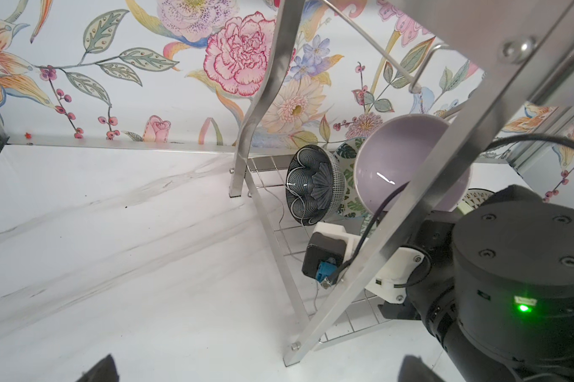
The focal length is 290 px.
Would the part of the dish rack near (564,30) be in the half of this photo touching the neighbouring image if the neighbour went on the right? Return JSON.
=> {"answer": "yes"}
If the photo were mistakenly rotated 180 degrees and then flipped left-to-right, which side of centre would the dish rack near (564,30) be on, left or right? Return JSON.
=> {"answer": "right"}
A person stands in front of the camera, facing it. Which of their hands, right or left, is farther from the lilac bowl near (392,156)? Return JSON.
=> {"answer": "right"}
